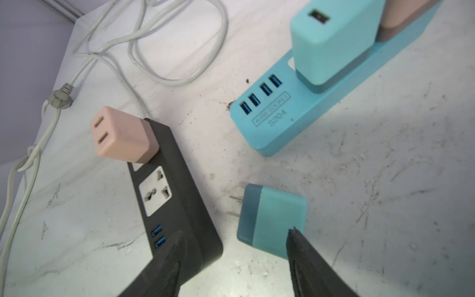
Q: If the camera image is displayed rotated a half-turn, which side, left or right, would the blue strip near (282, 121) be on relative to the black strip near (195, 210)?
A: left
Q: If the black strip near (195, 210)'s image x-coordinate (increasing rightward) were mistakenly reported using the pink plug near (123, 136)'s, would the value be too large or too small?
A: too small
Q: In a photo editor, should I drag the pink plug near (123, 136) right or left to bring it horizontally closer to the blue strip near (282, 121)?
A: right
